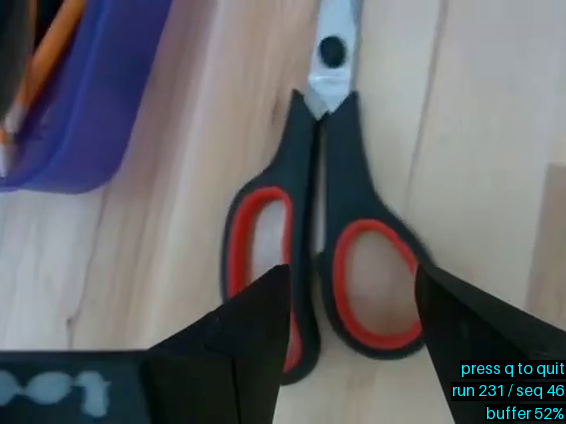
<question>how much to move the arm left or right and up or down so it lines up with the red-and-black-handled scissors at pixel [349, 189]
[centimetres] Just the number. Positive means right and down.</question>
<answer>(-0.1, -2.0)</answer>
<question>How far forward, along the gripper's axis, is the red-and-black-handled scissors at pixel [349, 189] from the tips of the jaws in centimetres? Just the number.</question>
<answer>2.7</answer>
